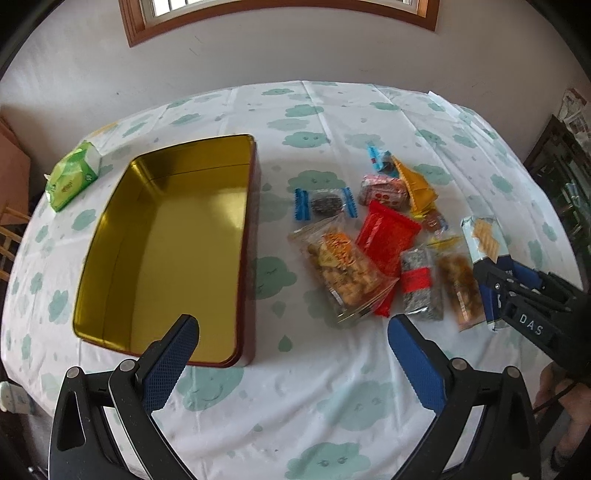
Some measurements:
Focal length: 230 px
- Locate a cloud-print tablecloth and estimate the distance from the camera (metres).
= (332, 388), 0.157 metres
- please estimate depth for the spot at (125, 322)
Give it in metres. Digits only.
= 0.180
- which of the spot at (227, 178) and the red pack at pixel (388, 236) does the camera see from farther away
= spot at (227, 178)
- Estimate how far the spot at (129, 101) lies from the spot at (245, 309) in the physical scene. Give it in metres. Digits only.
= 1.452
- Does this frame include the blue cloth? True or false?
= False
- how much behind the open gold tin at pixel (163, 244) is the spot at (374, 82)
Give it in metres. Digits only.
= 0.686
